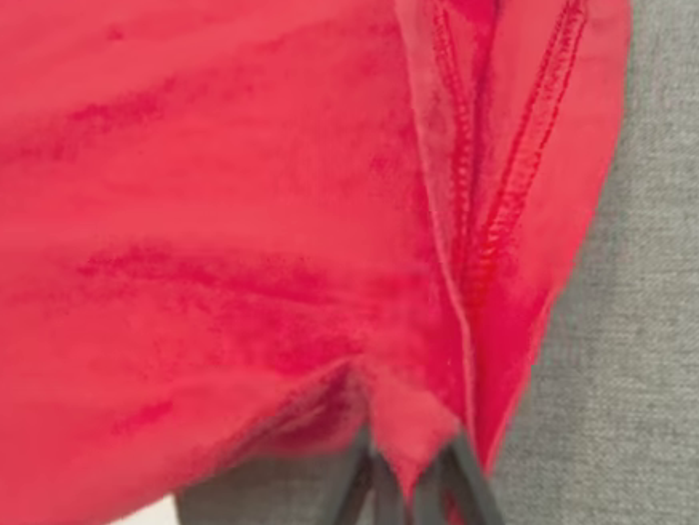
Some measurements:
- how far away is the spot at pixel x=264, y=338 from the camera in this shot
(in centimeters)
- 16.0 cm.
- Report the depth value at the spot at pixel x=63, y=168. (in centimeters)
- 20.2 cm.
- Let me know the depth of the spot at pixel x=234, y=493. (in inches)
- 5.9 in.
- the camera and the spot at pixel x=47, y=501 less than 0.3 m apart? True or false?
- True.
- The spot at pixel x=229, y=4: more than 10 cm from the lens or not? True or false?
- True.
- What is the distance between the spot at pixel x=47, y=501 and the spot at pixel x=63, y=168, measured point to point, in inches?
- 3.4 in.
